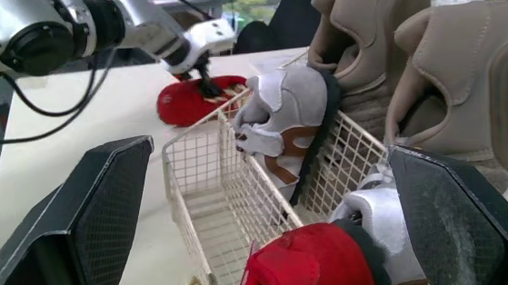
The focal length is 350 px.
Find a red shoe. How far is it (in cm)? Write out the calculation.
Pixel: (314, 269)
Edges: (247, 269), (370, 269)
Span in the image = 370 - 247 = 123 px
Real span ~ 6.4 cm
Depth = focal length * real span / span in the image = 350 * 6.4 / 123 = 18.2 cm
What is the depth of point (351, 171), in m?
0.314
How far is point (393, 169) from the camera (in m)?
0.100
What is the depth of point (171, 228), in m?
0.405
